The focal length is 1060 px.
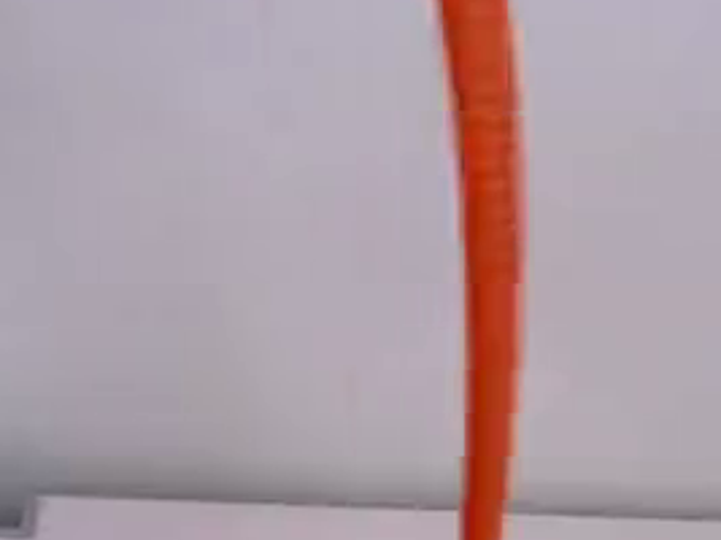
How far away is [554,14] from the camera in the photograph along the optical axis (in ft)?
1.683

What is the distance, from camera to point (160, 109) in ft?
1.634

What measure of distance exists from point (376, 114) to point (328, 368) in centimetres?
14.9

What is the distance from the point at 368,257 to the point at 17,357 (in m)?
0.185

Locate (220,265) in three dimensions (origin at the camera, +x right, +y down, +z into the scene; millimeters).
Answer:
(-70, -1, 544)

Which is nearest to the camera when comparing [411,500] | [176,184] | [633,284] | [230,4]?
[230,4]

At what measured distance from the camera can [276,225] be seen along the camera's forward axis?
0.538 metres

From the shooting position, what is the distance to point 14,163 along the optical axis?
498 mm

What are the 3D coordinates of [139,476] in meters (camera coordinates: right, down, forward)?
(-0.125, 0.117, 0.602)

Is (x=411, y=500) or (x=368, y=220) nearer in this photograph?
(x=368, y=220)

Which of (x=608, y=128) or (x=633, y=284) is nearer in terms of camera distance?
(x=608, y=128)

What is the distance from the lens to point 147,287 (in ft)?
1.780

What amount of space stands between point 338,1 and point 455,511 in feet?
1.038

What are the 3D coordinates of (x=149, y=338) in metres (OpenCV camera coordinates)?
(-0.108, 0.037, 0.559)

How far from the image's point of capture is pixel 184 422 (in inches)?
23.18

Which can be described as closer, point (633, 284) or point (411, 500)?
point (633, 284)

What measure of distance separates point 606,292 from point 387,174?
0.510 feet

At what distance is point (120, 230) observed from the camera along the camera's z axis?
0.524 meters

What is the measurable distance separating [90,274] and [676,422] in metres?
0.374

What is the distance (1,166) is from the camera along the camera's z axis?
1.633ft

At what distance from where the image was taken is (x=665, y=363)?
2.096 feet

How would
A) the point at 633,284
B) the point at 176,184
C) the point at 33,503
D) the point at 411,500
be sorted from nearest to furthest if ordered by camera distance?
the point at 176,184
the point at 33,503
the point at 633,284
the point at 411,500

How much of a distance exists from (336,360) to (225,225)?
103 millimetres
